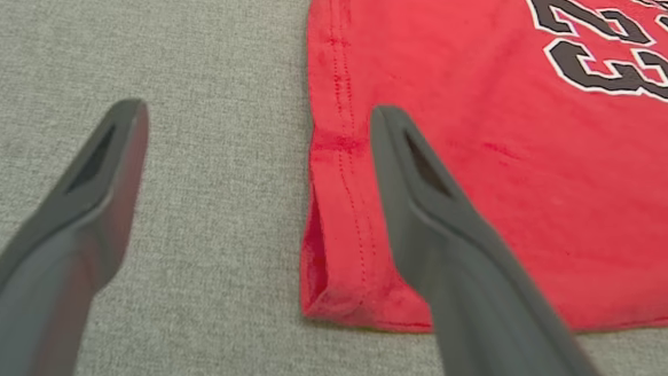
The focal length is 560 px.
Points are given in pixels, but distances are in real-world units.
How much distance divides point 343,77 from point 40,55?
134mm

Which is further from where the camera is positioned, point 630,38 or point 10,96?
point 630,38

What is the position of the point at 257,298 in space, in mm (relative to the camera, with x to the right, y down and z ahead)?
(-26, 36, 192)

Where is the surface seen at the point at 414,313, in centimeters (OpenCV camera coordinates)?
(2.5, 4.0, 20.0)

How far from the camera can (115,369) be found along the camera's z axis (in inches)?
6.65

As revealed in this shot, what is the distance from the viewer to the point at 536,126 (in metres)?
0.27

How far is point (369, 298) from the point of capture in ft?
0.61

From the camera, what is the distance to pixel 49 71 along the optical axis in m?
0.22

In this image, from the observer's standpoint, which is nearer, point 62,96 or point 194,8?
point 62,96

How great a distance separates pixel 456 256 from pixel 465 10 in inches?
10.73

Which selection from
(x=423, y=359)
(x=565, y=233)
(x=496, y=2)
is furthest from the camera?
(x=496, y=2)

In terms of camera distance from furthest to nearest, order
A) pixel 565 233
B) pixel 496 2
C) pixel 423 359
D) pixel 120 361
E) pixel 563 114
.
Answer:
pixel 496 2, pixel 563 114, pixel 565 233, pixel 423 359, pixel 120 361

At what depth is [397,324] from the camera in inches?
7.71

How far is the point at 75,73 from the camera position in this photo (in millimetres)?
224

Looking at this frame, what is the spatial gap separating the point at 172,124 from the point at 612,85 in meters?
0.22

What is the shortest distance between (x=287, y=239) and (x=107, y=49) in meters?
0.12

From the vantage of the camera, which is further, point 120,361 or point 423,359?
point 423,359

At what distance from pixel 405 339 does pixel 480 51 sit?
0.543ft

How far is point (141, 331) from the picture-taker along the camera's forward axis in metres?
0.18

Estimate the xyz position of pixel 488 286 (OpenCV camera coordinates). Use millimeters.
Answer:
(19, 12, 79)

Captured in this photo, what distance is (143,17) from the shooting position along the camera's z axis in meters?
0.26

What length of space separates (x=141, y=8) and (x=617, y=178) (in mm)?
230

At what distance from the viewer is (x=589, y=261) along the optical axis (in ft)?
0.76
